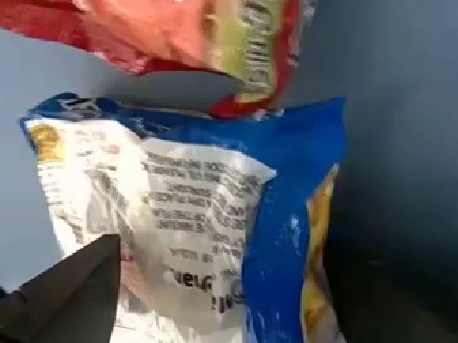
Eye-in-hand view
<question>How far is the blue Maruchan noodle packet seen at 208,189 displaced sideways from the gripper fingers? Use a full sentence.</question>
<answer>The left/right gap between the gripper fingers and the blue Maruchan noodle packet seen at 208,189 measures 0.007 metres left.</answer>
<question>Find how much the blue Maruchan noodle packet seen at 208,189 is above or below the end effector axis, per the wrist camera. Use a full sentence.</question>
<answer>Looking through the wrist camera, the vertical separation between the gripper's forward line and the blue Maruchan noodle packet seen at 208,189 is 0.025 metres up.</answer>
